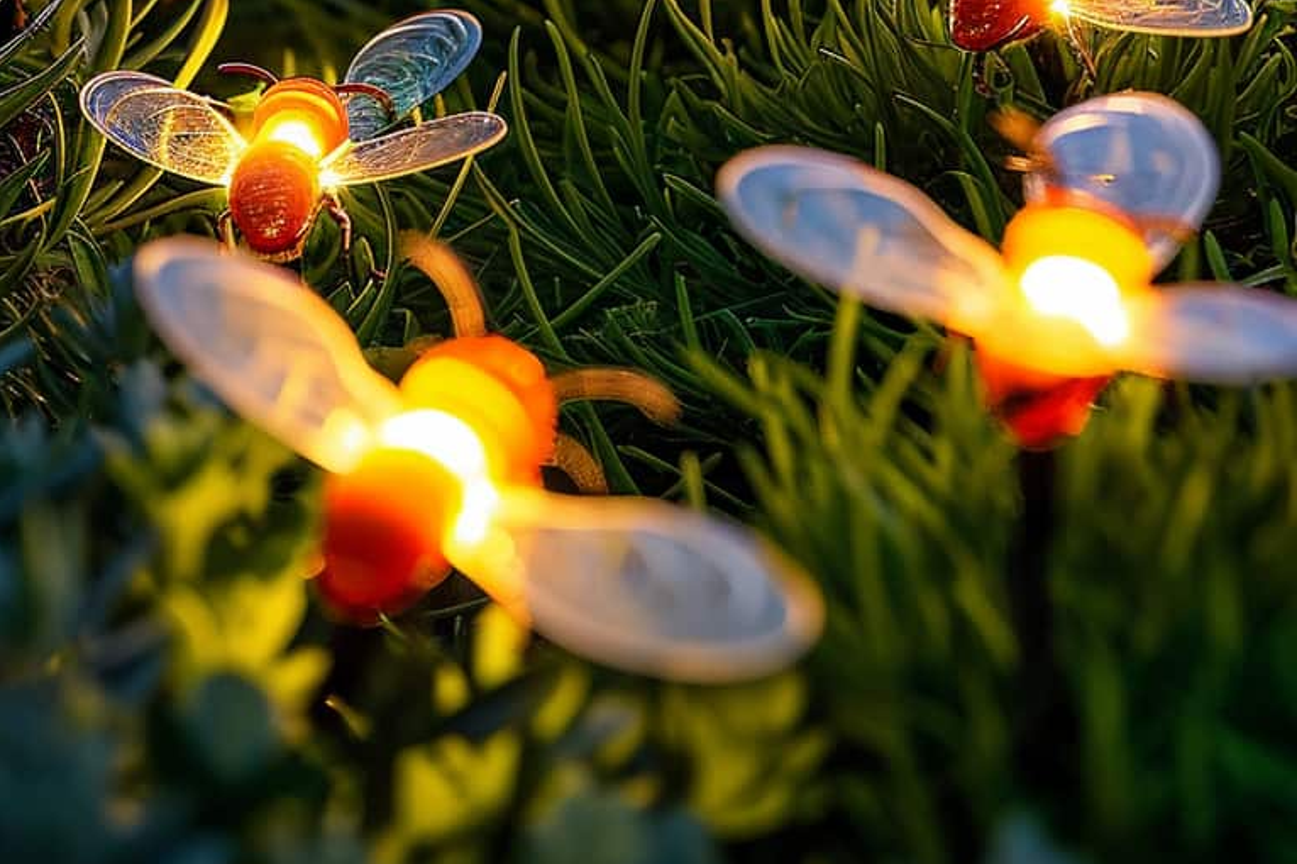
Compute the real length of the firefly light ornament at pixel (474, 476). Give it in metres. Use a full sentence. Lengthwise, the firefly light ornament at pixel (474, 476) comes in at around 0.088 m.
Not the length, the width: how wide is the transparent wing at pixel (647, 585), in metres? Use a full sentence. The width across the transparent wing at pixel (647, 585) works out to 0.018 m.
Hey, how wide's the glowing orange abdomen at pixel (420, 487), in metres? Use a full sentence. The width of the glowing orange abdomen at pixel (420, 487) is 0.020 m.
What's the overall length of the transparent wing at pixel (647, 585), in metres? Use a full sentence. The longest measurement of the transparent wing at pixel (647, 585) is around 0.038 m.
